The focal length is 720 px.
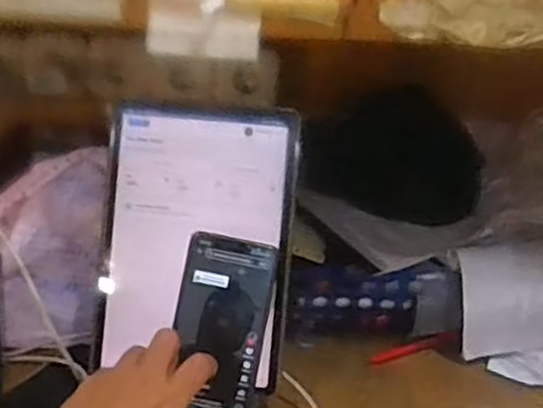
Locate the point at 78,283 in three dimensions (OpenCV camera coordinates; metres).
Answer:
(-0.184, 0.075, 0.681)

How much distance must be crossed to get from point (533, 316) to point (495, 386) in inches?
3.11

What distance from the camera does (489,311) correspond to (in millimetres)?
736

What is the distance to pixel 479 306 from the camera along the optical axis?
28.86 inches

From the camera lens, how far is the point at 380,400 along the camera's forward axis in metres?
0.69

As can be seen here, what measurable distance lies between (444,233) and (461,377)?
0.15 metres

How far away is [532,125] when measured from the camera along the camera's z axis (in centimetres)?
83.8

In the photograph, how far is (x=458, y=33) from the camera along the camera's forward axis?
0.53m

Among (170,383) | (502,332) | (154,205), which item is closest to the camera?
(170,383)

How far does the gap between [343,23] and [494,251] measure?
32.4cm

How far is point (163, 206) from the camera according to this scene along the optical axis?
64.4cm

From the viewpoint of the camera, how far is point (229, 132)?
0.64 metres

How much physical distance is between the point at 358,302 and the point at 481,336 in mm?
123

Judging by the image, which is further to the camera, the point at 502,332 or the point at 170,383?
the point at 502,332

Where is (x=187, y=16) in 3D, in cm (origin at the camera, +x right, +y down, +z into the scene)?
(-6.1, -13.4, 50.4)

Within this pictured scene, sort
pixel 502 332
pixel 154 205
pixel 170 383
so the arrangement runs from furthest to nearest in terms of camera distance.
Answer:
pixel 502 332
pixel 154 205
pixel 170 383

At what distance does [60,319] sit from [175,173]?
7.00 inches

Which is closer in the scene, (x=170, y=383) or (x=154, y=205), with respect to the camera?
(x=170, y=383)

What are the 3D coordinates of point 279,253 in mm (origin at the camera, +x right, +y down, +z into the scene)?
(6, 43, 641)

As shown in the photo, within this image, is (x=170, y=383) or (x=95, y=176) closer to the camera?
(x=170, y=383)

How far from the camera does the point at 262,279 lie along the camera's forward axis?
63.3cm

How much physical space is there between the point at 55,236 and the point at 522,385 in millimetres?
473

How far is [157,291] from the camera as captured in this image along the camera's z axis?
2.111ft
